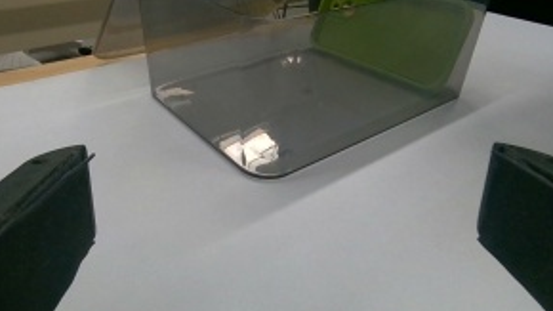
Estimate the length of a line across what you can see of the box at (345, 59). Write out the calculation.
Physical size ≈ 25.2 cm
Edge pixels: (149, 75), (472, 50)
Apparent size = √((472 - 149)² + (75 - 50)²) = 324 px
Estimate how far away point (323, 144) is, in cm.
26.1
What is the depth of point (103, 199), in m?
0.235
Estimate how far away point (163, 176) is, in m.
0.252
